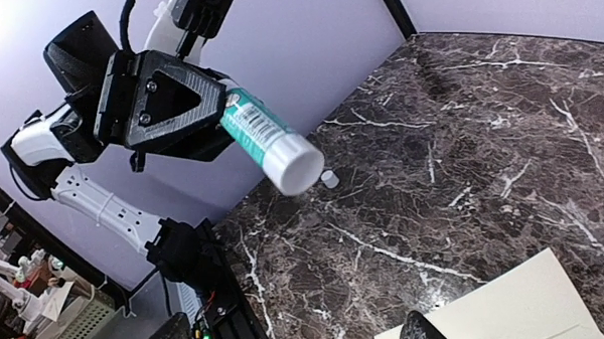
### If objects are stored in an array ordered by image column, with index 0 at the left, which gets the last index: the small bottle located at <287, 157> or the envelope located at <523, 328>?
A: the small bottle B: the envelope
B

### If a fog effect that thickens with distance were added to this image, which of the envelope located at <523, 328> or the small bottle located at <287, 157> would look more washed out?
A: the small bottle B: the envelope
B

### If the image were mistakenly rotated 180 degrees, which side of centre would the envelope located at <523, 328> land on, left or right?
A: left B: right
A

